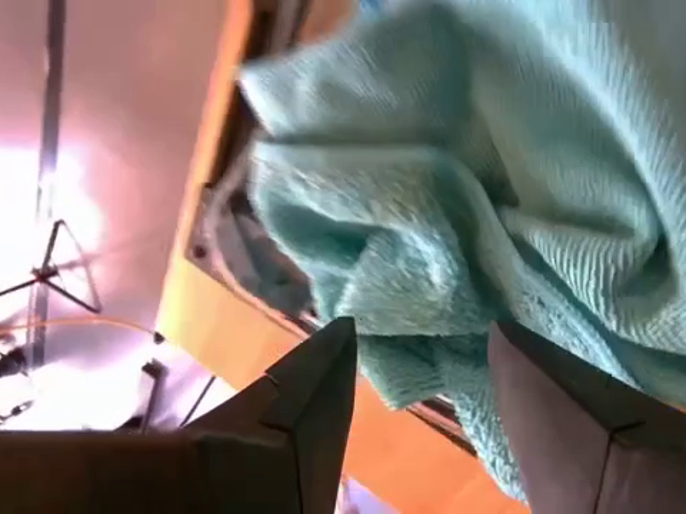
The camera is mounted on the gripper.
How far do I shift left or right to line up with the teal-blue microfiber towel near 483,159 in cm?

2.7 right

how far is the teal-blue microfiber towel near 483,159 in front of gripper along the direction its pointing
[cm]

8.6

In the wrist image, what vertical offset does the teal-blue microfiber towel near 483,159 have from the end effector's pointing axis in cm?

3.1 up

